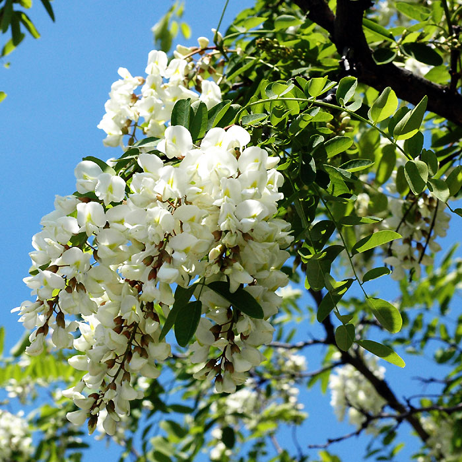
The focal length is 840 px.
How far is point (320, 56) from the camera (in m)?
0.706
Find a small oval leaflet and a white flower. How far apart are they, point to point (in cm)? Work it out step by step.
Small oval leaflet: pixel (238, 299), depth ≈ 46.4 cm
White flower: pixel (175, 142), depth ≈ 48.3 cm
Difference across the image ≈ 9.6 cm
Depth difference = 48.3 - 46.4 = 1.9 cm
Distance = √(difference across the image² + depth difference²) = √(9.6² + 1.9²) = 9.8 cm
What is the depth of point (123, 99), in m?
0.668
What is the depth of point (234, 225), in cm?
44.6
